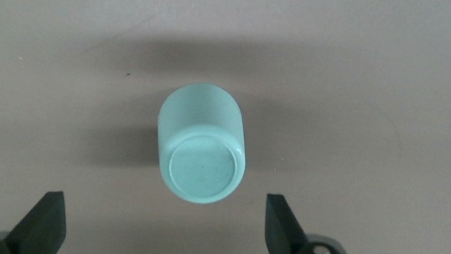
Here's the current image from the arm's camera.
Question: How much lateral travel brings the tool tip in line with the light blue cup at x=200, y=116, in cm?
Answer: The TCP must translate sideways to align with the light blue cup at x=200, y=116, by 1.8 cm to the right.

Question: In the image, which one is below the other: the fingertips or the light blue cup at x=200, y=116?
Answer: In the image, the fingertips are below the light blue cup at x=200, y=116.

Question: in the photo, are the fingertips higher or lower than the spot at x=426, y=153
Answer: The fingertips are lower in the photo.

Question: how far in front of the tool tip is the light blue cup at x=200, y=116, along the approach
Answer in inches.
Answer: The light blue cup at x=200, y=116 lies ahead of the gripper tips, along the gripper axis, by 3.0 in.

